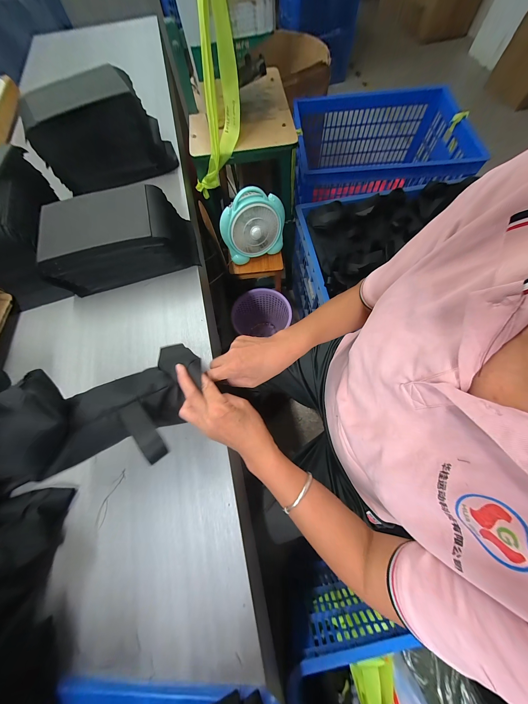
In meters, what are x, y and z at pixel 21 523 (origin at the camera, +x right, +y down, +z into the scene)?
(-0.378, 0.267, 0.349)

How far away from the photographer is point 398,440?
259 millimetres

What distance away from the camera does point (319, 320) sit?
0.37 metres

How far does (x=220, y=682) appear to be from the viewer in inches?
11.86

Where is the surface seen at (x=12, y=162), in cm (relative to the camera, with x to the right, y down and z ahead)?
(-53.9, -40.7, 47.8)

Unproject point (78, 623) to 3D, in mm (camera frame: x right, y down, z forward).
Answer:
(-275, 401, 331)

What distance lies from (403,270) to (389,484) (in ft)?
0.85

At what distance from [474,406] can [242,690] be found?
1.521ft

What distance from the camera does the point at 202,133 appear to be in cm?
69.2

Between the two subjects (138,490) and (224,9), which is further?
(224,9)

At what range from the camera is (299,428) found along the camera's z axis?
3.596ft

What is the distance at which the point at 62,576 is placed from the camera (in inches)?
13.94

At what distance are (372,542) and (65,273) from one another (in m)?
0.72

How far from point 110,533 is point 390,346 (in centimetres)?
52.3

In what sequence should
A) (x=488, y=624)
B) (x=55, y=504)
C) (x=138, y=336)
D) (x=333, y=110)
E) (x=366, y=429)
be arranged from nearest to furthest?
(x=488, y=624) < (x=366, y=429) < (x=55, y=504) < (x=138, y=336) < (x=333, y=110)

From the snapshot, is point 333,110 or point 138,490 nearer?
point 138,490

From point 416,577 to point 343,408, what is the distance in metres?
0.21

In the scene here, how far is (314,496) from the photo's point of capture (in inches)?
11.98

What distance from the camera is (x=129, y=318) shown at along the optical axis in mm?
515

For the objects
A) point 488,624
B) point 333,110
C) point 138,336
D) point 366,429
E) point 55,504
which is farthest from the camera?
point 333,110

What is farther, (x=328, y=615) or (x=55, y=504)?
(x=328, y=615)

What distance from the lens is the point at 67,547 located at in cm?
36.6

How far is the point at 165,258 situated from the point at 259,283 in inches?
30.13
